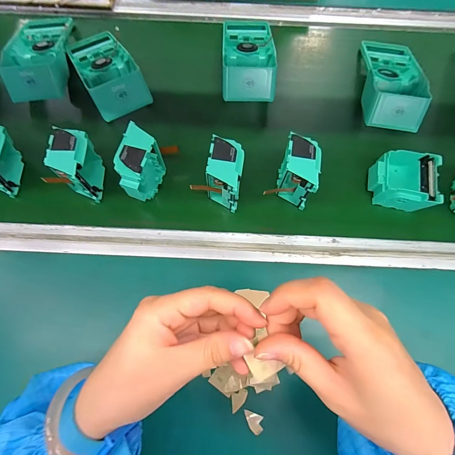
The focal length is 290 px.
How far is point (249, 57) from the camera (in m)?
0.433
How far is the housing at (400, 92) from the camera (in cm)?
44.7
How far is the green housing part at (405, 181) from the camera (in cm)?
39.9
